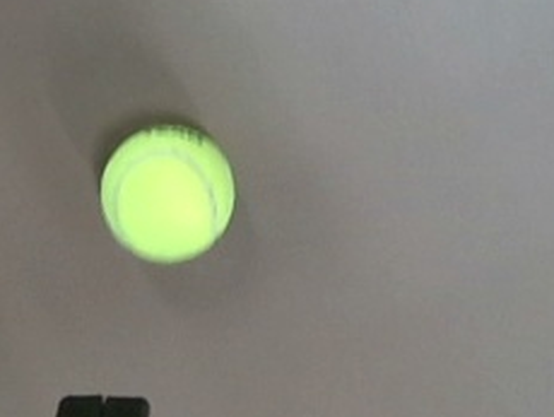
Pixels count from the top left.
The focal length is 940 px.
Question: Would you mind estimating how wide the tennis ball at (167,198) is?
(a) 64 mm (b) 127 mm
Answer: a

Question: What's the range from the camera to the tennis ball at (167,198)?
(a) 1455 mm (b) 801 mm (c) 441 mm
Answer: c

